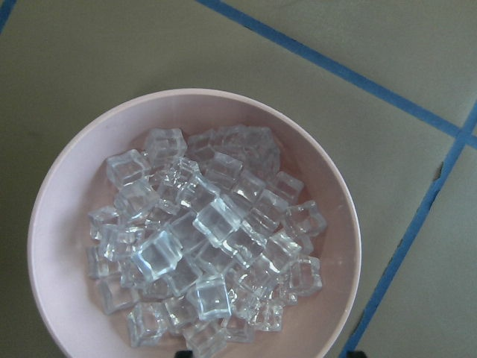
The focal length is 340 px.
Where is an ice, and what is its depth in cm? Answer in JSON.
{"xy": [128, 167], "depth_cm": 25.2}
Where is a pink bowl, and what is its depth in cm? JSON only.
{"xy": [75, 186], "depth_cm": 23.3}
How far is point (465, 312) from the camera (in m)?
0.32
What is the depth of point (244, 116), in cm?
22.6
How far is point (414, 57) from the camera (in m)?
0.30
